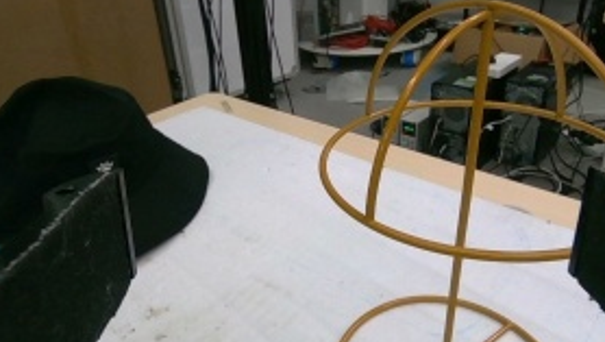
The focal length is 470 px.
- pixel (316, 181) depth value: 0.59m
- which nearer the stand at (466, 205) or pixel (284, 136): the stand at (466, 205)
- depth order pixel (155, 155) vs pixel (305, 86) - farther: pixel (305, 86)
